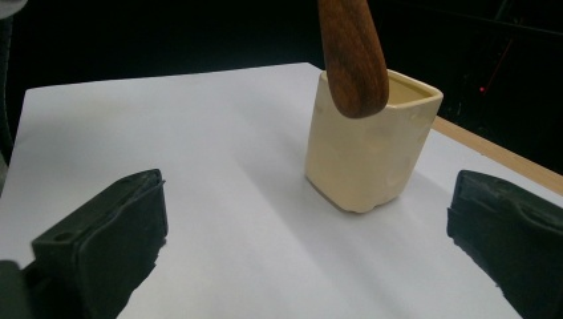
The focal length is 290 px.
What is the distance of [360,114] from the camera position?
153mm

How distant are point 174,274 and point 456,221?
0.18 meters

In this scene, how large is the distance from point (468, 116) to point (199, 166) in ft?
5.90

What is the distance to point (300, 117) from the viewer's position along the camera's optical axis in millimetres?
414

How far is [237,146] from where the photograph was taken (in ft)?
1.10

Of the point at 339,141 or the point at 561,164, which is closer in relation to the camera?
the point at 339,141

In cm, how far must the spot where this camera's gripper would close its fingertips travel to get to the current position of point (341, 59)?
6.8

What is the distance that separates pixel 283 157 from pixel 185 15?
0.47m

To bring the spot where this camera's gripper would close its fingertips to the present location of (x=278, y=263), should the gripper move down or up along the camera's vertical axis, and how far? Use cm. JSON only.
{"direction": "down", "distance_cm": 6.8}

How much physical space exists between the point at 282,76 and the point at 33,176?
40.0 cm

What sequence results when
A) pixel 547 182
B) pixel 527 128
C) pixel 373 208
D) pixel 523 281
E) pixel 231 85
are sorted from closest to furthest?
pixel 523 281
pixel 373 208
pixel 547 182
pixel 231 85
pixel 527 128

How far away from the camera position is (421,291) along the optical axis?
201 millimetres

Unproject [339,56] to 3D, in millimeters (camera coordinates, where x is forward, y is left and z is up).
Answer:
(142, -29, 51)

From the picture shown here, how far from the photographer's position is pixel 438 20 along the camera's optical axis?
3.440 ft

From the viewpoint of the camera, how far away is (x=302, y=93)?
485 millimetres

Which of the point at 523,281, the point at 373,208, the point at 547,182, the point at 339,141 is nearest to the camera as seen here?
the point at 523,281

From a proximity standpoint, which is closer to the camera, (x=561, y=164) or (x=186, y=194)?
(x=186, y=194)

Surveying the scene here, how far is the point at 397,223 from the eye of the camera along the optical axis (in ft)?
0.84

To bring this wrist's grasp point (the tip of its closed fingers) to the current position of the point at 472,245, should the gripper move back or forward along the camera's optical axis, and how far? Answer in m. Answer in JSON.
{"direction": "back", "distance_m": 0.035}

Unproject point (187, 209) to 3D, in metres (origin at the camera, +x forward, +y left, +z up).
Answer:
(0.249, 0.080, -0.042)

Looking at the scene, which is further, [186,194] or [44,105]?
[44,105]

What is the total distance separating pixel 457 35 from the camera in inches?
52.21

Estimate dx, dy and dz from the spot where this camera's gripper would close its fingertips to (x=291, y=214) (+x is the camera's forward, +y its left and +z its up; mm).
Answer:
(141, -1, -39)

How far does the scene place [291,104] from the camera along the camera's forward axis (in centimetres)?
44.7

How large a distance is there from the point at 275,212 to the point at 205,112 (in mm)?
207

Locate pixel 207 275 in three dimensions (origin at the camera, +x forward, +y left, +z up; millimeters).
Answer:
(199, 50, -80)

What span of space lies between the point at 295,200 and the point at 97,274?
0.22 m
